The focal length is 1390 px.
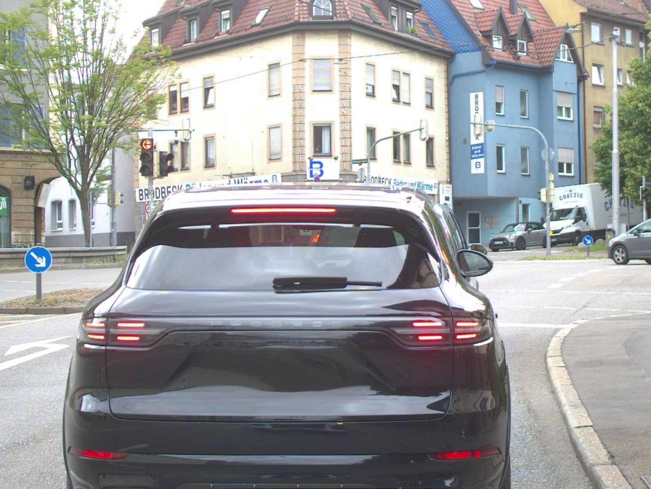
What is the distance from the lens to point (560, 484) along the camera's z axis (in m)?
7.78

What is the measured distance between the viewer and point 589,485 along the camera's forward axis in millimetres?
7873

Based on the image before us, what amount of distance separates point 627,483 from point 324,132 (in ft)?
203

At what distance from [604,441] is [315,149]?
60499mm

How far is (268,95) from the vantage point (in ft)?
235

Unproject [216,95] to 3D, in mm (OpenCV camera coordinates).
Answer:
(-5899, -8012, 75442)

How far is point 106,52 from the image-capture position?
5530cm

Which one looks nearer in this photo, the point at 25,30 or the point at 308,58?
the point at 25,30

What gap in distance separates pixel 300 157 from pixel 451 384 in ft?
210

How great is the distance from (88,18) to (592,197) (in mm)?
35568

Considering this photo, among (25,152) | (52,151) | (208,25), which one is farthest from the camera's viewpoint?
(208,25)

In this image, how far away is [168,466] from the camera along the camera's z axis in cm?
559

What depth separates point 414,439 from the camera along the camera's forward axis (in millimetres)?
5585

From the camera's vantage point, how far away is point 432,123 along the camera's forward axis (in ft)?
249

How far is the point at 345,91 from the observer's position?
6909cm

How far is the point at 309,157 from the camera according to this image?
68876 mm

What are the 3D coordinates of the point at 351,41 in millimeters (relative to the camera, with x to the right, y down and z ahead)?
(1308, -10000, 69108)

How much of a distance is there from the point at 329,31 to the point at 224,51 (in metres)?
8.10

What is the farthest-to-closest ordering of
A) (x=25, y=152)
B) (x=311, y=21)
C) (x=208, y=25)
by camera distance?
(x=208, y=25) > (x=311, y=21) > (x=25, y=152)

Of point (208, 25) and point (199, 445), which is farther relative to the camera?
point (208, 25)

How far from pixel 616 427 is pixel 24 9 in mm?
51196

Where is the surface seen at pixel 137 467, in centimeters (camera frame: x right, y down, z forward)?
(-76, 89, 562)

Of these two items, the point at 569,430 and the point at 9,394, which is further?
the point at 9,394
